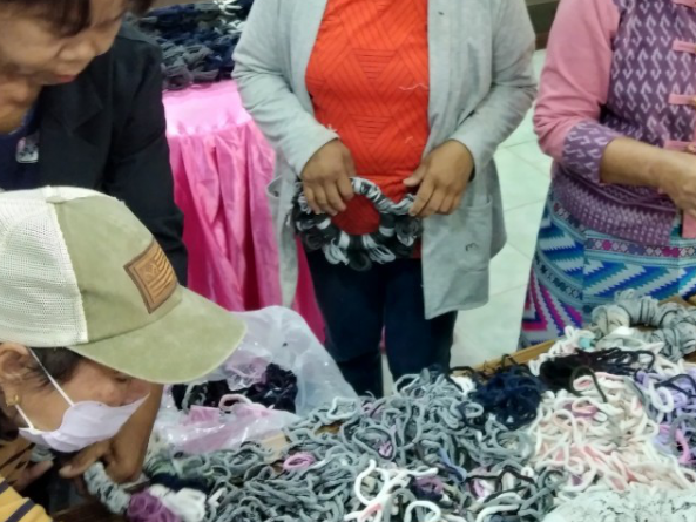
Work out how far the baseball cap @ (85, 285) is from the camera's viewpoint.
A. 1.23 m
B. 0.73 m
A.
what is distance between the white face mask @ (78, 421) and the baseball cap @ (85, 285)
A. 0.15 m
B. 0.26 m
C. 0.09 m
A.
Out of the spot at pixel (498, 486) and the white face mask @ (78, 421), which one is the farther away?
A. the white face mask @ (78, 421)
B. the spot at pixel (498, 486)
B.
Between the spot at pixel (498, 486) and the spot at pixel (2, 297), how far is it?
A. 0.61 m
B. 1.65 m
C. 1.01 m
A.
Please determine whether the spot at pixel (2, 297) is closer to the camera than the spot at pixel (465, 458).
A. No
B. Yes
B.
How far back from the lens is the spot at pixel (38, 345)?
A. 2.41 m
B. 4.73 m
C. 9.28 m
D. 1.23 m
D.
